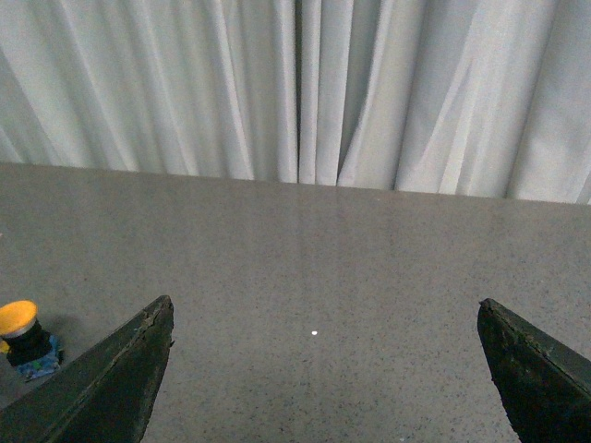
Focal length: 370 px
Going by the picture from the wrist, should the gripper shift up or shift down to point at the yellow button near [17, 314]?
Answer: down
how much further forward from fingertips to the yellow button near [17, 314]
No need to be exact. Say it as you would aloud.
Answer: seventeen centimetres
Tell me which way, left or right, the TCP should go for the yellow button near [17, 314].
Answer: left
